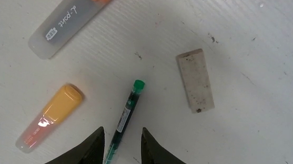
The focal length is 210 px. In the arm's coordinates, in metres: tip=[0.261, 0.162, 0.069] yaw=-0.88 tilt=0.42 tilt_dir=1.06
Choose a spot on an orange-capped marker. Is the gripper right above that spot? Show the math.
Orange-capped marker: at (75, 11)
Going straight down, the gripper lands at: (134, 98)
Offset right in the picture ≈ -0.046 m
Offset up in the picture ≈ 0.077 m
Picture right, in the arm's axes = (cos(yaw), sin(yaw)) = (cos(-0.88), sin(-0.88)) = (0.637, -0.771)
Picture up, in the arm's axes = (-sin(yaw), cos(yaw)) = (0.771, 0.637)
Move = offset right × picture right + offset up × picture up = -0.046 × (0.637, -0.771) + 0.077 × (0.771, 0.637) = (0.030, 0.085) m
Goal = tip + move = (0.261, 0.162) + (0.030, 0.085) = (0.291, 0.247) m
Distance to move = √(0.030² + 0.085²) = 0.090 m
Lined up (within 0.02 m)? 0.090 ≥ 0.02, so no
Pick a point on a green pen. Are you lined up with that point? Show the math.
Green pen: at (123, 116)
Going straight down, the gripper lands at: (134, 98)
Offset right in the picture ≈ -0.011 m
Offset up in the picture ≈ -0.022 m
Picture right, in the arm's axes = (cos(yaw), sin(yaw)) = (cos(-0.88), sin(-0.88)) = (0.637, -0.771)
Picture up, in the arm's axes = (-sin(yaw), cos(yaw)) = (0.771, 0.637)
Move = offset right × picture right + offset up × picture up = -0.011 × (0.637, -0.771) + (-0.022) × (0.771, 0.637) = (-0.024, -0.006) m
Goal = tip + move = (0.261, 0.162) + (-0.024, -0.006) = (0.237, 0.156) m
Distance to move = √((-0.024)² + (-0.006)²) = 0.025 m
Lined up (within 0.02 m)? 0.025 ≥ 0.02, so no
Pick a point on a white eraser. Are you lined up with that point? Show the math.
White eraser: at (195, 80)
Going straight down, the gripper lands at: (134, 98)
Offset right in the picture ≈ 0.052 m
Offset up in the picture ≈ 0.024 m
Picture right, in the arm's axes = (cos(yaw), sin(yaw)) = (cos(-0.88), sin(-0.88)) = (0.637, -0.771)
Picture up, in the arm's axes = (-sin(yaw), cos(yaw)) = (0.771, 0.637)
Move = offset right × picture right + offset up × picture up = 0.052 × (0.637, -0.771) + 0.024 × (0.771, 0.637) = (0.052, -0.025) m
Goal = tip + move = (0.261, 0.162) + (0.052, -0.025) = (0.313, 0.137) m
Distance to move = √(0.052² + (-0.025)²) = 0.058 m
Lined up (within 0.02 m)? 0.058 ≥ 0.02, so no
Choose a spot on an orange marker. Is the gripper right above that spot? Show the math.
Orange marker: at (49, 118)
Going straight down, the gripper lands at: (134, 98)
Offset right in the picture ≈ -0.086 m
Offset up in the picture ≈ -0.025 m
Picture right, in the arm's axes = (cos(yaw), sin(yaw)) = (cos(-0.88), sin(-0.88)) = (0.637, -0.771)
Picture up, in the arm's axes = (-sin(yaw), cos(yaw)) = (0.771, 0.637)
Move = offset right × picture right + offset up × picture up = -0.086 × (0.637, -0.771) + (-0.025) × (0.771, 0.637) = (-0.074, 0.050) m
Goal = tip + move = (0.261, 0.162) + (-0.074, 0.050) = (0.187, 0.212) m
Distance to move = √((-0.074)² + 0.050²) = 0.089 m
Lined up (within 0.02 m)? 0.089 ≥ 0.02, so no
